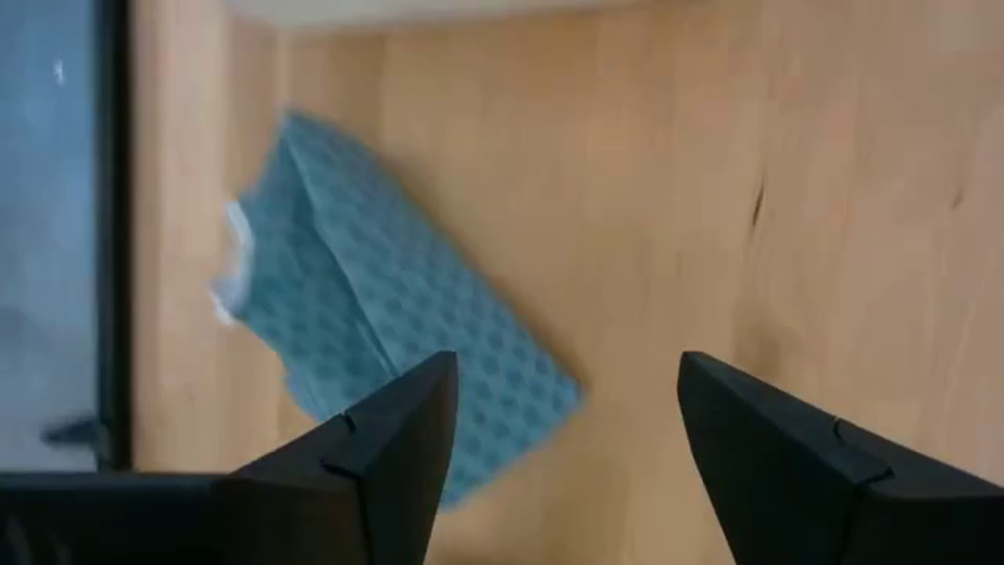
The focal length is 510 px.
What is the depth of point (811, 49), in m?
0.27
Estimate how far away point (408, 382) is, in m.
0.09
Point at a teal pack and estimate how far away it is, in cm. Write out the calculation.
Position in the image: (353, 289)
Endpoints: (291, 391), (451, 245)
Span in pixels = √((451 − 291)² + (391 − 245)²) = 217 px
Real span ≈ 14.7 cm
Distance = focal length × real span ÷ span in pixels = 510 × 14.7 ÷ 217 = 34.5 cm
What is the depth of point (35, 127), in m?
0.45
